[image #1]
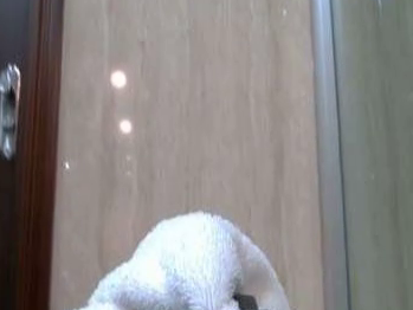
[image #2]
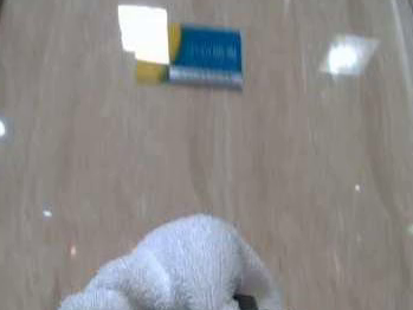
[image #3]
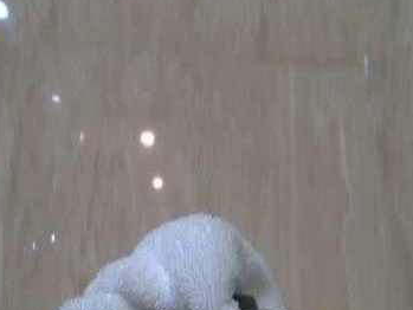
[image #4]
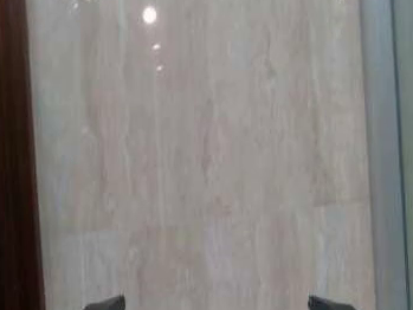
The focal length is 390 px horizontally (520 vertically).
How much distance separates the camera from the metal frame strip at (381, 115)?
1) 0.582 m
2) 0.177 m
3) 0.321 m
1

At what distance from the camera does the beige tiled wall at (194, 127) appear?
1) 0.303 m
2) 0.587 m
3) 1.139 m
2

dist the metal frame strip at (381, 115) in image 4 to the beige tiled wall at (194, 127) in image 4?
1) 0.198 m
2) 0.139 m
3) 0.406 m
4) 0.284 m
4

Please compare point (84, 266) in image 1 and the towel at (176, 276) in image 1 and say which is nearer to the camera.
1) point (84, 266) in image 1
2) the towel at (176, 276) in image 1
2

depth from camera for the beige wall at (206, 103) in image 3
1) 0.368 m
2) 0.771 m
1

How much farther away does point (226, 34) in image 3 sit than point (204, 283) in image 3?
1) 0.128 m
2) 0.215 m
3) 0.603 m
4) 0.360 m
2

